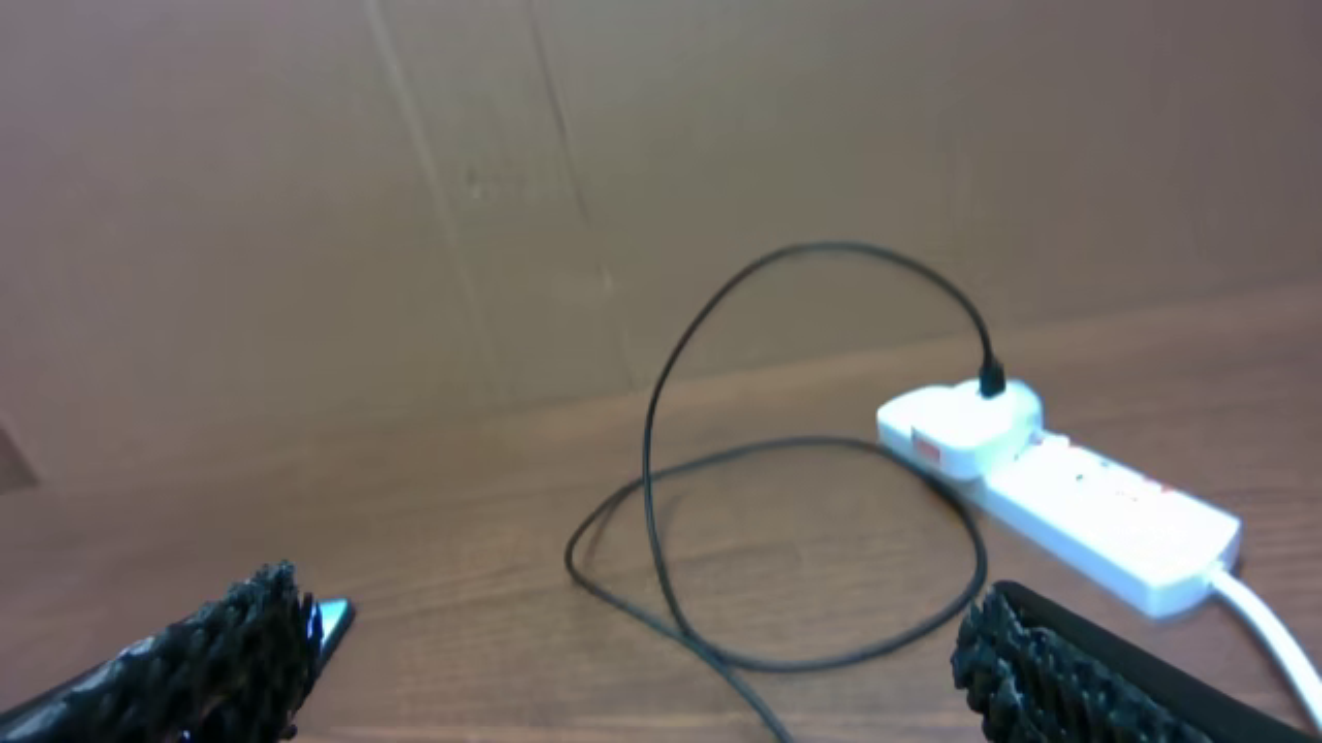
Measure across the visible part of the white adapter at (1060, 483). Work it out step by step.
Physical size ≈ 20.5 cm
Opposite edges: (913, 390), (1209, 578)
Size in pixels = √((1209 - 913)² + (578 - 390)²) = 351 px
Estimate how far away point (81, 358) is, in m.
0.778
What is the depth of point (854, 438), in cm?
49.2
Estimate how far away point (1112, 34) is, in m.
0.495
